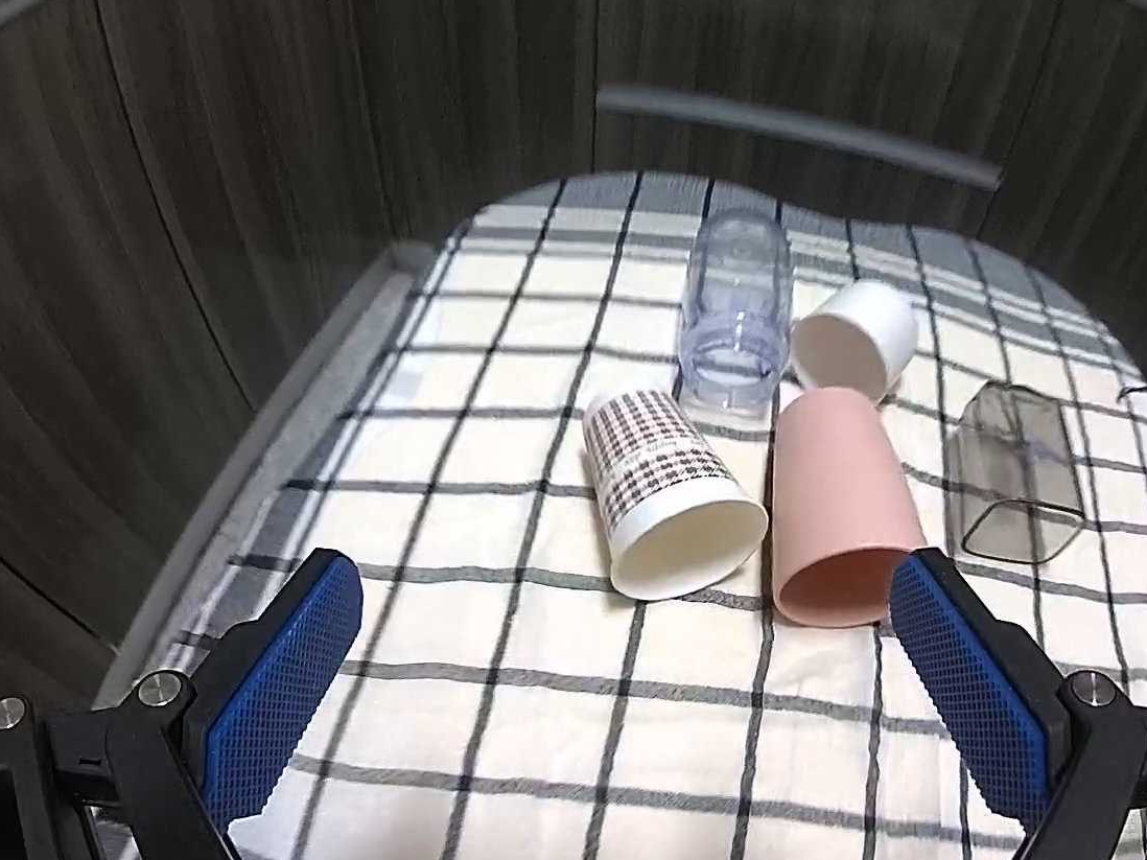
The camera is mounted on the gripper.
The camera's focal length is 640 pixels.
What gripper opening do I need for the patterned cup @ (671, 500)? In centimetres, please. Roughly 6.2 centimetres.
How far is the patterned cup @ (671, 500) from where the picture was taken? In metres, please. That's 0.262 metres.
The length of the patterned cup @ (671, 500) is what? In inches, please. 4.0 inches or so.
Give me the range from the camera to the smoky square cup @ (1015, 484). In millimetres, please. About 292 millimetres from the camera.
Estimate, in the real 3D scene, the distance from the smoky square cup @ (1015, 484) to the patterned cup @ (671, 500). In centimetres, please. I get 19.0 centimetres.
